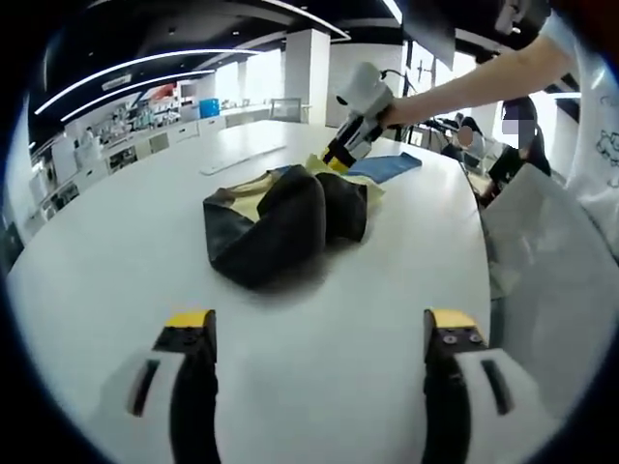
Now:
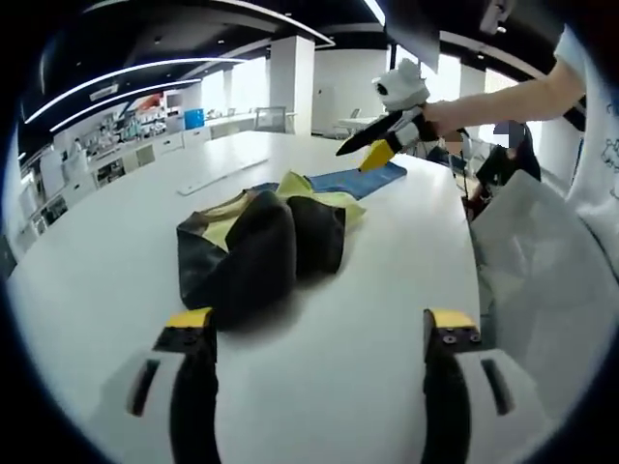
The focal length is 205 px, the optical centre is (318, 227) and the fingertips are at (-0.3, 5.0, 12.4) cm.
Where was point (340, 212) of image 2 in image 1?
[362, 189]
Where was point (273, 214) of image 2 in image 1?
[304, 184]
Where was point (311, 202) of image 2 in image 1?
[337, 178]
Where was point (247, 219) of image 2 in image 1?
[280, 189]
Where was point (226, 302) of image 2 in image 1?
[255, 264]
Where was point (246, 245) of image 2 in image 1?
[278, 211]
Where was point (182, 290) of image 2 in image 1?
[210, 255]
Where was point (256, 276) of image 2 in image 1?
[287, 240]
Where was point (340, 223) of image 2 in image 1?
[363, 199]
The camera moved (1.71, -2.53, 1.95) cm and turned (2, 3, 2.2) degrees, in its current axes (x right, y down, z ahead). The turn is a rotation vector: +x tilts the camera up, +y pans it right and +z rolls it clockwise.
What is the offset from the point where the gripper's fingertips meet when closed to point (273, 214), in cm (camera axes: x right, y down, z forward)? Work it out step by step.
In image 1: (304, 184)
Lens distortion: small
Without the rotation = (304, 184) rotated by (-2, -3, -2.2) degrees = (292, 192)
Shift in y = 192 - 214 = -22 px
Pixels from centre = 192 - 227 = -35 px
Depth = (focal length * move down - pixels from centre * move ahead) / shift = (205 * (-2.53) - (-35) * 1.95) / (-22) = (-518.65 - (-68.25)) / (-22) = -450.4 / (-22) = 20.5 cm
Right of the camera = (x - centre x) * depth / focal length = (273 - 318) * 20.5 / 205 = -4.5 cm
Down from the camera = (y - centre y) * depth / focal length = (214 - 227) * 20.5 / 205 = -1.3 cm
From the fingertips = (right, down, depth) - fingertips = (-4.5, -1.3, 20.5) - (-0.3, 5.0, 12.4) = (-4.2, -6.3, 8.1) cm
Between the fingers? no
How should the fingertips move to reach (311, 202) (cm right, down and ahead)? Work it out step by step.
In image 1: (337, 178)
Lens distortion: small
Without the rotation = (337, 178) rotated by (-2, -3, -2.2) degrees = (324, 185)
Shift in y = 185 - 202 = -17 px
Pixels from centre = 185 - 227 = -42 px
Depth = (focal length * move down - pixels from centre * move ahead) / shift = (205 * (-2.53) - (-42) * 1.95) / (-17) = (-518.65 - (-81.9)) / (-17) = -436.75 / (-17) = 25.7 cm
Right of the camera = (x - centre x) * depth / focal length = (311 - 318) * 25.7 / 205 = -0.9 cm
Down from the camera = (y - centre y) * depth / focal length = (202 - 227) * 25.7 / 205 = -3.1 cm
From the fingertips = (right, down, depth) - fingertips = (-0.9, -3.1, 25.7) - (-0.3, 5.0, 12.4) = (-0.6, -8.1, 13.3) cm
Between the fingers? no
